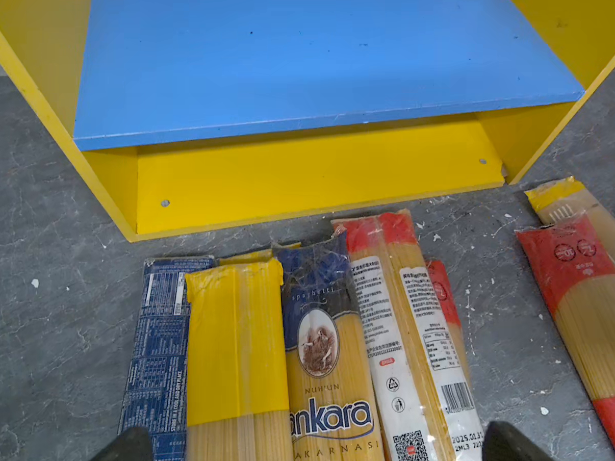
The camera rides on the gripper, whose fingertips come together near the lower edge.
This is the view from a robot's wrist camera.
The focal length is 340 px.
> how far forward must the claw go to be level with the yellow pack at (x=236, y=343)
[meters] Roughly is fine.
0.17
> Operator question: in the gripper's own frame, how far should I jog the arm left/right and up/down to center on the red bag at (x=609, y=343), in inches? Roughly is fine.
right by 12 and down by 6
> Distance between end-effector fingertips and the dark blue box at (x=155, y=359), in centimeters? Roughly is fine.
25
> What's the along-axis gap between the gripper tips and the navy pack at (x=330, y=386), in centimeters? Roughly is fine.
14
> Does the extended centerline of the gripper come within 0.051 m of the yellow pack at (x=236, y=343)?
No
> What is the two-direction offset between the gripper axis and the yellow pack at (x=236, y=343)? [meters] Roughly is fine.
left by 0.07 and down by 0.11
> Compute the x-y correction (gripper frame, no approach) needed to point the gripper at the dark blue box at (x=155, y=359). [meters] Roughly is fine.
left by 0.14 and down by 0.12
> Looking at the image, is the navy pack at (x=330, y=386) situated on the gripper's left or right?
right
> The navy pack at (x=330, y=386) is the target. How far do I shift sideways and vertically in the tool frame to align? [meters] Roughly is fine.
right by 0.01 and down by 0.13
